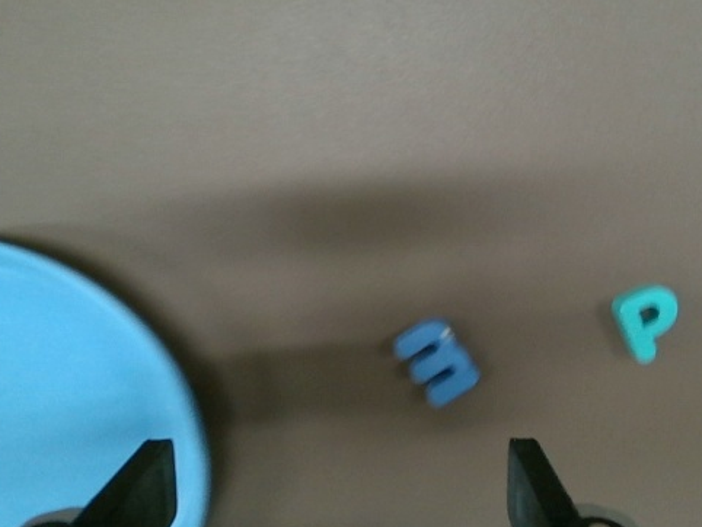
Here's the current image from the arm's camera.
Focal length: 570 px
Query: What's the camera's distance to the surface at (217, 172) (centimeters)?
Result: 23.7 cm
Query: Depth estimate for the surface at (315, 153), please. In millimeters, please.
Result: 236 mm
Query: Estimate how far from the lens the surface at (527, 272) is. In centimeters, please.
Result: 24.8 cm
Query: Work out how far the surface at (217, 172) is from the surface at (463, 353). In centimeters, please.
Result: 13.2 cm
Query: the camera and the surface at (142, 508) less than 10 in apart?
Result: Yes
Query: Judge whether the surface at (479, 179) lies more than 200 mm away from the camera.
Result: Yes
